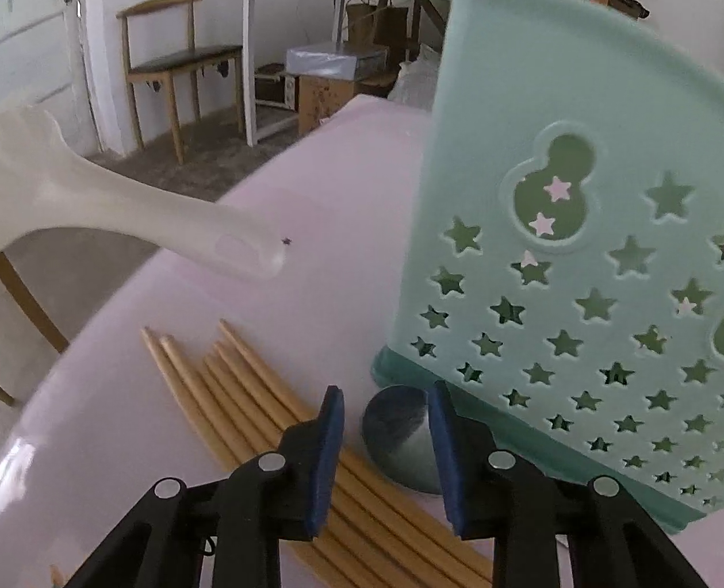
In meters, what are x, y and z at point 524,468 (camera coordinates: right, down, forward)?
(0.037, 0.041, 0.069)

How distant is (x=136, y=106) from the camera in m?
1.164

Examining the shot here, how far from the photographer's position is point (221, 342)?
0.152 m

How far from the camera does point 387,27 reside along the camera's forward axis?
1.428m

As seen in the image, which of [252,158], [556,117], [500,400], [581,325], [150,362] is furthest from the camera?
[252,158]

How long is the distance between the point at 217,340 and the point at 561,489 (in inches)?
5.71

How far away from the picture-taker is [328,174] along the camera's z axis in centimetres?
25.6

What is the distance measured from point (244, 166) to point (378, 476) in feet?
4.179

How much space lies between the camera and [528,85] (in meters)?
0.061

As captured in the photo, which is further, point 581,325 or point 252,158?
point 252,158

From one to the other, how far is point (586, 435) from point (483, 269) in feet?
0.230

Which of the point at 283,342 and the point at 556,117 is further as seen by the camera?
the point at 283,342

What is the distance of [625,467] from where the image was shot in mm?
91

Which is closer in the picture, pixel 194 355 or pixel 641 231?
pixel 641 231

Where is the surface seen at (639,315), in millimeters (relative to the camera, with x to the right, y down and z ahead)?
(71, 5, 71)

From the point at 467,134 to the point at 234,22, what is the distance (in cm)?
195.3

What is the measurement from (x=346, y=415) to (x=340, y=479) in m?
0.027

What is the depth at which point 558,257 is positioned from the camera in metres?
0.079

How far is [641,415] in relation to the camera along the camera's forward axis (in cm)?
8.1

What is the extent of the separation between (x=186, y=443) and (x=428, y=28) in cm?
215.7

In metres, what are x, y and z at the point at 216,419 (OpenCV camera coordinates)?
(-0.058, 0.049, 0.126)

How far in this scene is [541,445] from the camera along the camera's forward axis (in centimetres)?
10.9

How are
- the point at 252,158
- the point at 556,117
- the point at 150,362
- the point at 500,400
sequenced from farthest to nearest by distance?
the point at 252,158, the point at 150,362, the point at 500,400, the point at 556,117
